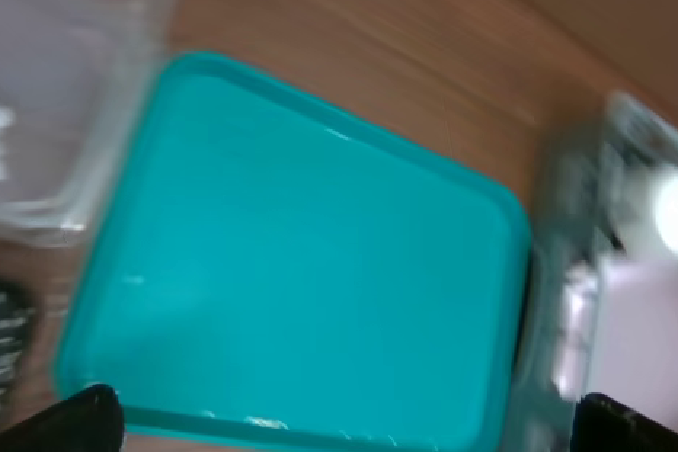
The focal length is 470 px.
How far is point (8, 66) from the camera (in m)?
0.335
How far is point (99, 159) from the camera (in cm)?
35.5
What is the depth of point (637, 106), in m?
0.523
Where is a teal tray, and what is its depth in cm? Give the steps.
Pixel: (294, 323)
Opposite edges: (257, 447), (377, 126)
Apparent size = √((377 - 257)² + (447 - 126)²) = 343 px
True size ≈ 31.2 cm
Depth = focal length × true size / apparent size = 470 × 31.2 / 343 = 42.8 cm
